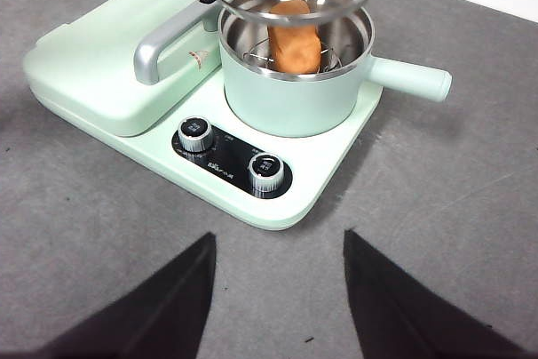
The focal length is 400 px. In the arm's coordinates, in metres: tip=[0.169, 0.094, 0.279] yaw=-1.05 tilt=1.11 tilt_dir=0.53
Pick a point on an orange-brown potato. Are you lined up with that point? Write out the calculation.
Orange-brown potato: pixel (294, 35)
Where the gripper would land if lowered vertically: below the image
Gap right in the image ≈ 0.011 m
Gap up in the image ≈ 0.289 m
Image right, in the arm's axes = (cos(yaw), sin(yaw)) = (cos(-1.05), sin(-1.05)) = (0.498, -0.867)
Image up, in the arm's axes = (-sin(yaw), cos(yaw)) = (0.867, 0.498)
Move = gap right × image right + gap up × image up = 0.011 × (0.498, -0.867) + 0.289 × (0.867, 0.498) = (0.256, 0.134) m
New position = tip + move = (0.169, 0.094) + (0.256, 0.134) = (0.425, 0.228) m
Length of the move = √(0.256² + 0.134²) = 0.289 m
Lined up (within 0.02 m)? 0.289 ≥ 0.02, so no
